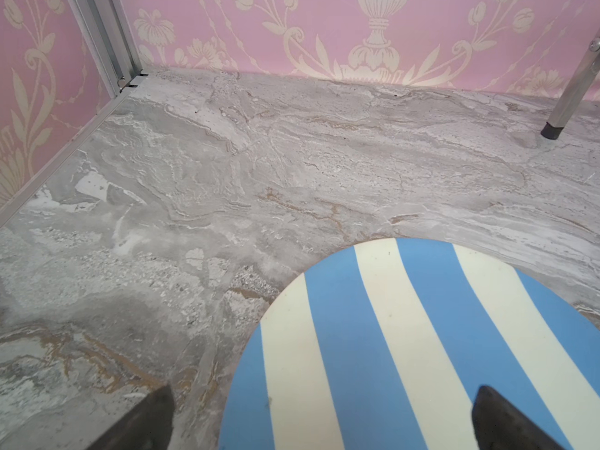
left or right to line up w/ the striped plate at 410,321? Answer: right
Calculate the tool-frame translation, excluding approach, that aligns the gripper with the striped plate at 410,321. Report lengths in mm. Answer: right 51 mm / down 36 mm
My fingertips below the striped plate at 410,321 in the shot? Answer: yes
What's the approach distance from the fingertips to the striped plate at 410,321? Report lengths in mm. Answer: 73 mm
